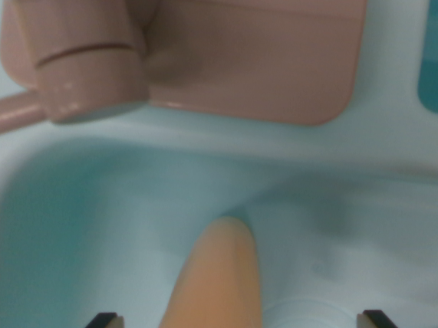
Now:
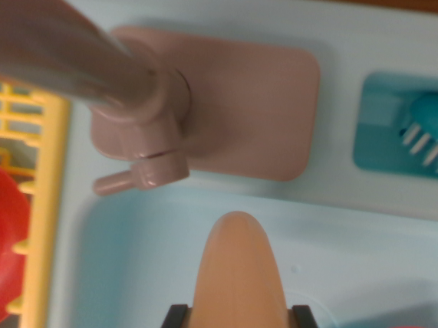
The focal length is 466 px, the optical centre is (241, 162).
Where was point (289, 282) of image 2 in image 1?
[308, 284]
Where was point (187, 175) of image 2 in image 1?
[146, 99]
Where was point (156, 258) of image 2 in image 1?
[127, 253]
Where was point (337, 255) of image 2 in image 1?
[373, 247]
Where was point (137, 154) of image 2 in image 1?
[48, 52]
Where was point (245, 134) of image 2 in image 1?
[249, 48]
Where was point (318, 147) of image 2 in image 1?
[365, 76]
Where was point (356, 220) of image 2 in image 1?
[400, 199]
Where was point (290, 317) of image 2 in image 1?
on the gripper
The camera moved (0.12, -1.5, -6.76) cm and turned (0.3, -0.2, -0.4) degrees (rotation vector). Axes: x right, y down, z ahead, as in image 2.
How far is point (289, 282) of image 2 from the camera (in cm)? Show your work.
In image 1: (308, 284)
Lens distortion: small
Without the rotation = (308, 284) rotated by (-0.3, 0.2, 0.4) degrees = (309, 287)
Parallax in x = 309 - 289 = 20 px
Pixels from centre = 309 - 241 = 68 px
Depth = (focal length * move right - pixels from centre * move ahead) / parallax = (466 * 0.12 - 68 * (-6.76)) / 20 = (55.92 - (-459.68)) / 20 = 515.6 / 20 = 25.8 cm
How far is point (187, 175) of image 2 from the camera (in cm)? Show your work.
In image 1: (146, 99)
Lens distortion: small
Without the rotation = (146, 99) rotated by (-0.3, 0.2, 0.4) degrees = (148, 101)
Parallax in y = 101 - 175 = -74 px
Pixels from centre = 101 - 162 = -61 px
Depth = (focal length * move down - pixels from centre * move ahead) / parallax = (466 * (-1.5) - (-61) * (-6.76)) / (-74) = (-699 - 412.36) / (-74) = -1111.36 / (-74) = 15.0 cm
